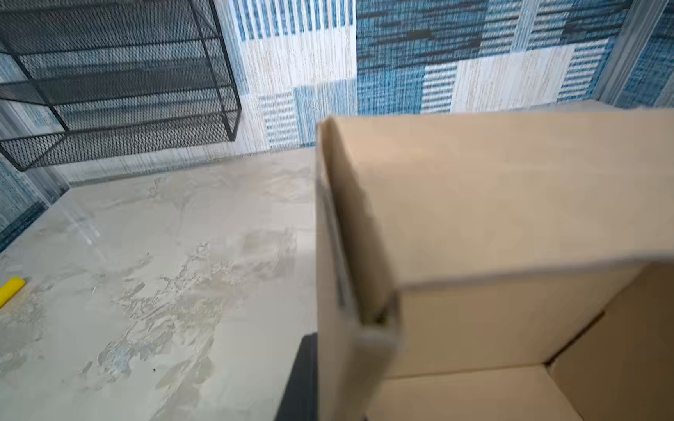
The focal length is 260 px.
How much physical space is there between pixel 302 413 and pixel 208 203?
0.401 meters

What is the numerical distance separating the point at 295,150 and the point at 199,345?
0.368 meters

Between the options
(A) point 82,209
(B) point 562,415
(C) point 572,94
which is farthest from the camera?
(C) point 572,94

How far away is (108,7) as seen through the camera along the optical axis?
1.211 ft

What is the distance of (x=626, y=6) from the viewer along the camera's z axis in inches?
20.99

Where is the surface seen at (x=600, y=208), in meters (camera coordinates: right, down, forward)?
(0.062, -0.001, 0.066)

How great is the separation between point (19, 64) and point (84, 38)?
11.0 centimetres

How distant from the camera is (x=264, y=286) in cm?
28.5

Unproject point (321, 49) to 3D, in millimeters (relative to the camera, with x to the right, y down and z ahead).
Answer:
(-30, -279, 472)

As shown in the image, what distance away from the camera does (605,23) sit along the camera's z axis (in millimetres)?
545

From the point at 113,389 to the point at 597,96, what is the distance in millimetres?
956

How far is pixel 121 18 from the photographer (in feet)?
1.249

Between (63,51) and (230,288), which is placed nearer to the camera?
(230,288)

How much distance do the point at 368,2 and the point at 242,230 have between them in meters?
0.417

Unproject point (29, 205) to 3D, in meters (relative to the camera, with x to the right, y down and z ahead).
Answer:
(-0.573, -0.009, 0.452)

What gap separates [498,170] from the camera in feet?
0.246

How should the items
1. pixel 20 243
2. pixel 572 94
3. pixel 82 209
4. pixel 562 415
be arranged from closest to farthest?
pixel 562 415 < pixel 20 243 < pixel 82 209 < pixel 572 94

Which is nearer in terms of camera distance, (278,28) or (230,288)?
(230,288)

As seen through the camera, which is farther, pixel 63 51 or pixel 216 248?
pixel 63 51

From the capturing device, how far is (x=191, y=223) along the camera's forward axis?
1.220ft

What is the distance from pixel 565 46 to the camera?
0.555m

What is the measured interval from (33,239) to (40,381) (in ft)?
0.875

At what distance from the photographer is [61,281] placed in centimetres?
30.5
